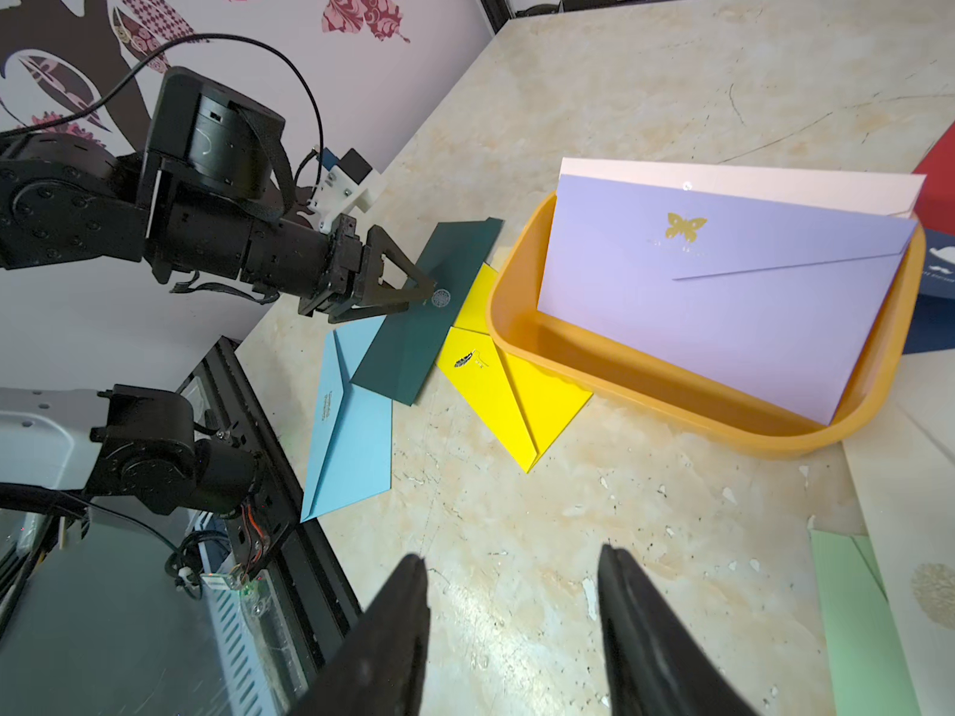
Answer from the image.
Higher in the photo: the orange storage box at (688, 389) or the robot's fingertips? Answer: the orange storage box at (688, 389)
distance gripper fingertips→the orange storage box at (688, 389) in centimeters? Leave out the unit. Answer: 22.7
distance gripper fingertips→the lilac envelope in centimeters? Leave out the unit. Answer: 22.9
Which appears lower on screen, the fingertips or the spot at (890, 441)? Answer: the fingertips
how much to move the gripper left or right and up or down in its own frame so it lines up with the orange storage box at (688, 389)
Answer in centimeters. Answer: right 12.2; down 6.5
